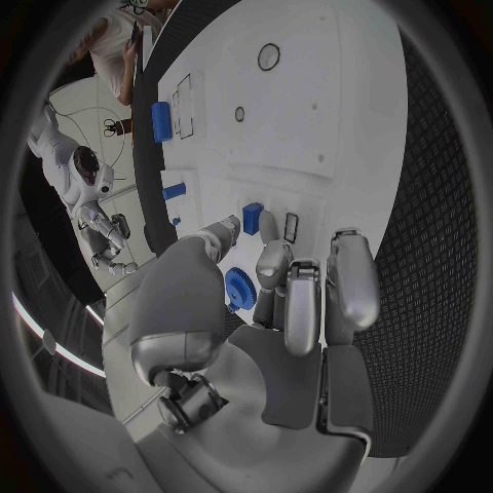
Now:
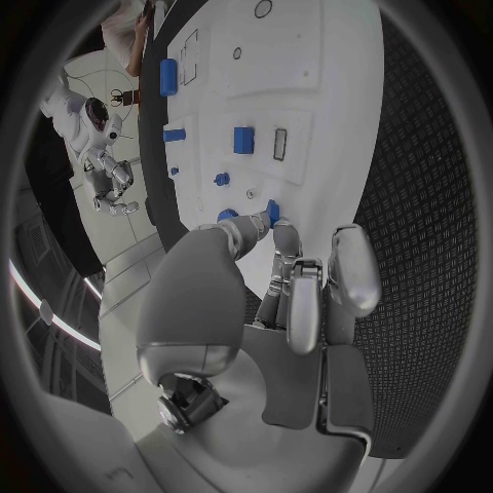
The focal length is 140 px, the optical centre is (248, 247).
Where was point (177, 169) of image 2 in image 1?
[178, 220]
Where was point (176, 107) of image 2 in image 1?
[172, 155]
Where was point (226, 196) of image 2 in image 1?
[234, 258]
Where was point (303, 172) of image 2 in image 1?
[313, 256]
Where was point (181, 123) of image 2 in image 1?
[180, 176]
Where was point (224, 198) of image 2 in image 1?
[232, 259]
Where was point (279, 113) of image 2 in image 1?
[291, 196]
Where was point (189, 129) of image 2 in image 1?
[189, 185]
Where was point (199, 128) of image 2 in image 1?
[200, 185]
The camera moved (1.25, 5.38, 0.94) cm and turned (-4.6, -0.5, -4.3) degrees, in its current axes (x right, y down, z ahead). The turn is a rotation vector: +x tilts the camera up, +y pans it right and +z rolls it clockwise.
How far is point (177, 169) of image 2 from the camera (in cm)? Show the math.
Match in image 1: (178, 220)
Lens distortion: too large to triangulate
Depth ≈ 25.5 cm
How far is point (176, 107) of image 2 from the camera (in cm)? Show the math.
Match in image 1: (172, 155)
Lens distortion: too large to triangulate
Depth ≈ 21.1 cm
